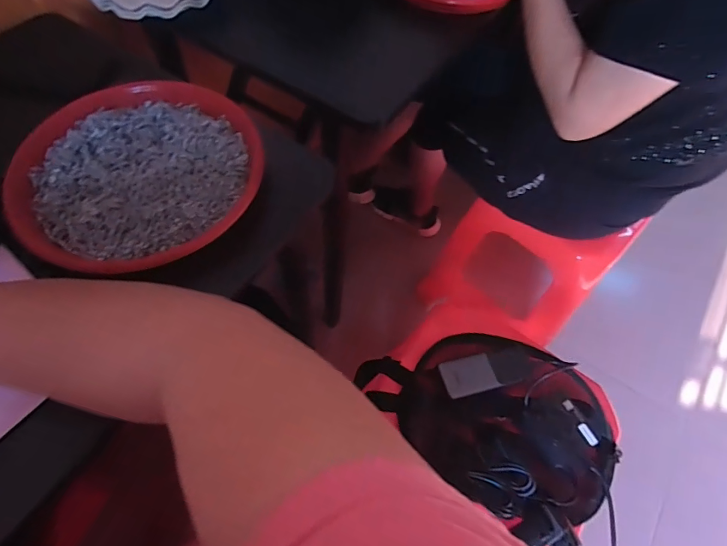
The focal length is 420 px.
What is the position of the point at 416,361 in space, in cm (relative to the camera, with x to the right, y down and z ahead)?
(7.9, 13.2, 64.1)

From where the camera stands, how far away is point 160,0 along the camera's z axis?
20.83 inches

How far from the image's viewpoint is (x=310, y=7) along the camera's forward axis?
65.0 cm

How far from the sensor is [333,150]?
70.9cm

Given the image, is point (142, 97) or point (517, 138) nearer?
point (142, 97)

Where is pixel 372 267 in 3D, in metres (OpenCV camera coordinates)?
(0.024, -0.021, 1.324)

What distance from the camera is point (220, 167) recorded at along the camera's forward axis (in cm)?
41.6

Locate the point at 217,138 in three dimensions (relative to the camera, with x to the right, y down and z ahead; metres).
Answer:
(-0.155, -0.143, 0.432)

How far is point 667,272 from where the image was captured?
1386 millimetres

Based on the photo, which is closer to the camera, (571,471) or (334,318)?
(571,471)

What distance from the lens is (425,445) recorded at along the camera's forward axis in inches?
22.36

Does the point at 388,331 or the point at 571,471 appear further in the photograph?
the point at 388,331

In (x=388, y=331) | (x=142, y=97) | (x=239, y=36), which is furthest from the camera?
(x=388, y=331)

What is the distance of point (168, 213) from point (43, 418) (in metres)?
0.194

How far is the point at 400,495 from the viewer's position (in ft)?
0.471

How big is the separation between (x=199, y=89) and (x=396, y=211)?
34.37 inches

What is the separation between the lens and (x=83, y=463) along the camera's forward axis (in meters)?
0.312

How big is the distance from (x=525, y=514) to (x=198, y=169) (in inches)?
22.13

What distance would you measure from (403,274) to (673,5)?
0.963 m

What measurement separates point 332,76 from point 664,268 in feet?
4.190

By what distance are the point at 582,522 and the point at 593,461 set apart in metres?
0.078

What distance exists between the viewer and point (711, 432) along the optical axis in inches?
43.23

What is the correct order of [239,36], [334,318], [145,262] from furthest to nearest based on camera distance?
[334,318]
[239,36]
[145,262]
